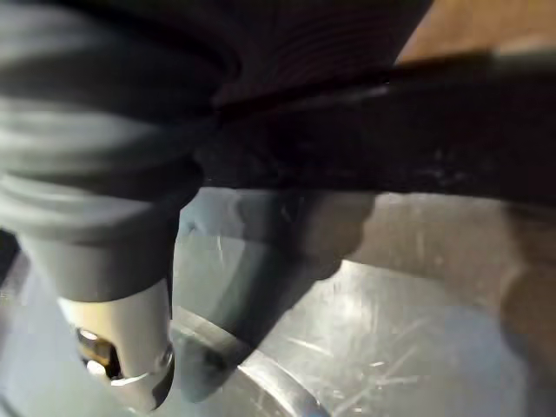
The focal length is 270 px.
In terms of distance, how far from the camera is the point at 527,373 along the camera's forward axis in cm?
6.1

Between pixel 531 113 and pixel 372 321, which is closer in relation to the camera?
pixel 531 113

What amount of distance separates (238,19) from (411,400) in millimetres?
94

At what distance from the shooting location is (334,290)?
3.38 inches

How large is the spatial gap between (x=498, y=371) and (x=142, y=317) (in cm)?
8.4

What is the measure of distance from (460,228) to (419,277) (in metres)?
0.017

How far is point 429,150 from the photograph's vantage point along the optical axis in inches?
2.86

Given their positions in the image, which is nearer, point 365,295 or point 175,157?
point 175,157

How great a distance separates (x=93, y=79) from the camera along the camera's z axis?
41 millimetres

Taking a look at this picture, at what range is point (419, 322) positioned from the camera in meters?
0.074

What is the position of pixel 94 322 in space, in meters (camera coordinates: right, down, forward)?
(-0.038, 0.023, 0.062)

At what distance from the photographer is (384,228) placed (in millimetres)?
84

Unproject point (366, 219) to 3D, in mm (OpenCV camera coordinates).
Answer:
(32, -1, 87)

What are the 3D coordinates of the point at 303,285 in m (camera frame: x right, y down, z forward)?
(0.013, 0.021, 0.091)

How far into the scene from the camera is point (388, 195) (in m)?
0.086

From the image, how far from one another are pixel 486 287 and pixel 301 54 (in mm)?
73

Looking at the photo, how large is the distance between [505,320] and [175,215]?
0.081m

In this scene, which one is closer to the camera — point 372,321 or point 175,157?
point 175,157

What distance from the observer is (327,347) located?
83 mm

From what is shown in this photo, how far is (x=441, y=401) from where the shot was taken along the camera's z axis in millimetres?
67
